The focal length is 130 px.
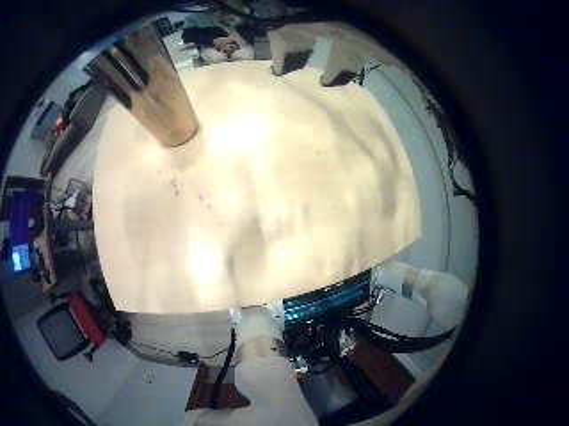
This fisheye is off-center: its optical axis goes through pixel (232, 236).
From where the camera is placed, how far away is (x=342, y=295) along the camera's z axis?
32.0 centimetres

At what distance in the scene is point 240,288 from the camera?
268mm

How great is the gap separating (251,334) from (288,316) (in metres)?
0.175

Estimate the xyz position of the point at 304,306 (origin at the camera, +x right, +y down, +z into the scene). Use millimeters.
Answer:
(200, 200, 325)

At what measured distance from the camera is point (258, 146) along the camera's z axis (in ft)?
0.810

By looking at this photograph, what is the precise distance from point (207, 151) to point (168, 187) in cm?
11.3

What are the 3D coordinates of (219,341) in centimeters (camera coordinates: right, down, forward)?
(-13.6, 95.6, 99.9)

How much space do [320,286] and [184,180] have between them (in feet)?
1.264

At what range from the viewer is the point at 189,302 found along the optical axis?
274 millimetres

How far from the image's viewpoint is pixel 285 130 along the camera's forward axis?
0.241 metres

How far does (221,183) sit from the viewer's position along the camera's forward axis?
0.255 meters

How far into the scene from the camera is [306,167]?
24.6cm

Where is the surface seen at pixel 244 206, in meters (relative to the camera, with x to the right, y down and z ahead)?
(0.019, -0.058, 0.257)

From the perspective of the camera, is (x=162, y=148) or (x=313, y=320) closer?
(x=162, y=148)

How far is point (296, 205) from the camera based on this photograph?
0.253 metres

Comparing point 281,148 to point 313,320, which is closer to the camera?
point 281,148

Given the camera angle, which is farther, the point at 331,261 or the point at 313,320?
the point at 313,320

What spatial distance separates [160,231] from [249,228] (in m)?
0.189

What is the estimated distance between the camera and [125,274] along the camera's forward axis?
0.276 meters

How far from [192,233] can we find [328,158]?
35.1 centimetres

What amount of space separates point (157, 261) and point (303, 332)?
0.464 meters
